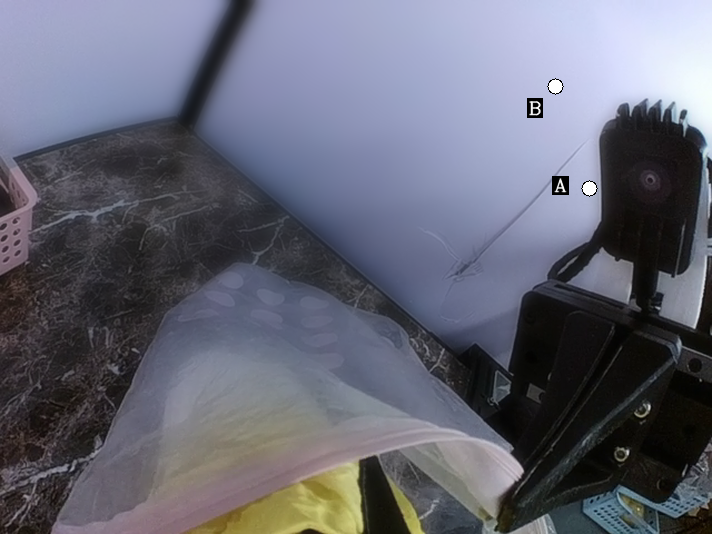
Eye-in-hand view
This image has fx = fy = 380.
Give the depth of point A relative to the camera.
The camera is 0.495 m from point A.
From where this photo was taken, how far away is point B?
Around 0.454 m.
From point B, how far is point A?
Somewhere around 0.163 m.
